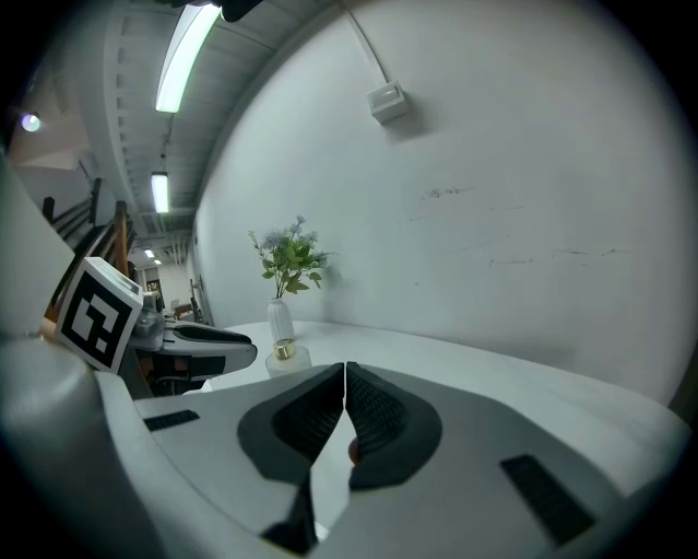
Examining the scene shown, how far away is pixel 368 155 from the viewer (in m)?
0.356

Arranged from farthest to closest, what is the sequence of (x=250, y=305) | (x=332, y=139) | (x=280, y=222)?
(x=250, y=305) → (x=280, y=222) → (x=332, y=139)

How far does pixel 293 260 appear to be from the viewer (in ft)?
1.248

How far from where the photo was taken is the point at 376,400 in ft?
0.247

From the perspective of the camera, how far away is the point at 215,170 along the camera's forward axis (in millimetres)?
1219

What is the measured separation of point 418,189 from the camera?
1.016 ft

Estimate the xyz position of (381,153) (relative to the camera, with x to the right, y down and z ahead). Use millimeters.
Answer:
(79, -302, 337)

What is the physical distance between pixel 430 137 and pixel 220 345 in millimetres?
494

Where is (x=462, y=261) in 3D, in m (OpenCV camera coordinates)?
(0.223, -0.035, 0.286)

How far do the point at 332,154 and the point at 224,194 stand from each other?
3.846 ft

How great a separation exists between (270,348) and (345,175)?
505 mm

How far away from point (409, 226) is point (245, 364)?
36.8 cm

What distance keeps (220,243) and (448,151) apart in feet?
5.470

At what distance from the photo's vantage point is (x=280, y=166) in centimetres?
56.4

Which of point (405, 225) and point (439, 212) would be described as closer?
point (439, 212)

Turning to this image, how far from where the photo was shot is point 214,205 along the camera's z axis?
1.265 metres

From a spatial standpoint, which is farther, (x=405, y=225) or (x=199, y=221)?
(x=199, y=221)

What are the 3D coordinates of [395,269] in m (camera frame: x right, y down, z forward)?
(0.109, -0.023, 0.373)

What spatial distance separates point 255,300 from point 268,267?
2.043 feet

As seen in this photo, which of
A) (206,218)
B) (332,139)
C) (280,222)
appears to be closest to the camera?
(332,139)

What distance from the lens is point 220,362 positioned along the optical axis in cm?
11.9

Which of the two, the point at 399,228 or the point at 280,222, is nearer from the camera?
the point at 399,228

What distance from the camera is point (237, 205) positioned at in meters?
0.875
